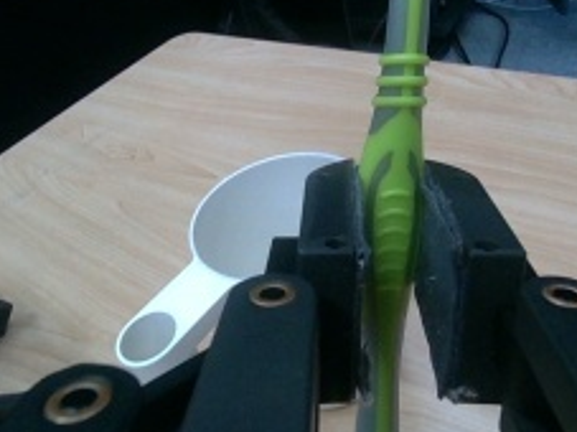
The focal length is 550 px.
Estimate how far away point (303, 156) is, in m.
0.247
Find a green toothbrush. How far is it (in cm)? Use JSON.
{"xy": [392, 179], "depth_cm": 9.5}
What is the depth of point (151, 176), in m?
0.430
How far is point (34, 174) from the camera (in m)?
0.464
